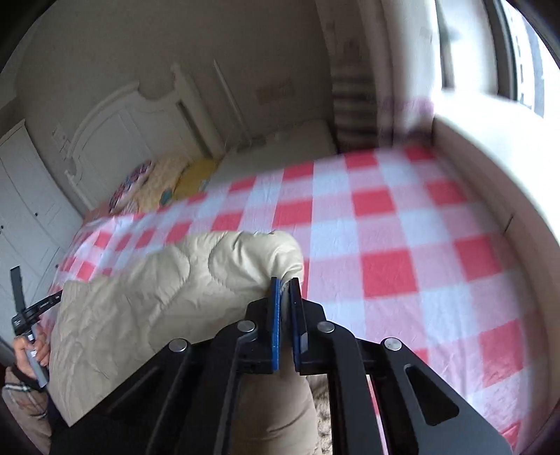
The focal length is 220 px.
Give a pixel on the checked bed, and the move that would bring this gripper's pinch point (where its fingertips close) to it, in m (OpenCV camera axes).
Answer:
(403,224), offset (0.138, -0.047, 0.092)

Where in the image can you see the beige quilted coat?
[168, 291]

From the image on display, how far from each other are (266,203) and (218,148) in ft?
2.707

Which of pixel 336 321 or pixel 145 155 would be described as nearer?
pixel 336 321

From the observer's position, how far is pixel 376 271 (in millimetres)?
198

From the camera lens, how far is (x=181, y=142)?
3.235 feet

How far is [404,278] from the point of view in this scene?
0.592 feet

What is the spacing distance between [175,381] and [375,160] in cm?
36.7

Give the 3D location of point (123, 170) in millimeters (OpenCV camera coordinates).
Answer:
(-1059, -423, 1122)

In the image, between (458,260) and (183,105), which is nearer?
(458,260)

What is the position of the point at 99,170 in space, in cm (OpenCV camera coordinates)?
(-133.4, -46.1, 112.2)

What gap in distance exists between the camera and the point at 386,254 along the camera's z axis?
0.674 ft

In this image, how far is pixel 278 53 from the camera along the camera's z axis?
0.680 meters

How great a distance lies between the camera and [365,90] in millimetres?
508

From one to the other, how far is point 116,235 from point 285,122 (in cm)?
83.4

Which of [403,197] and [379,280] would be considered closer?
[379,280]

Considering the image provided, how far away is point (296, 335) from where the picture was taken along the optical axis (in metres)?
0.074

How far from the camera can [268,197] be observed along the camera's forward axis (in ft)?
1.113

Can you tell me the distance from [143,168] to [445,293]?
1228mm
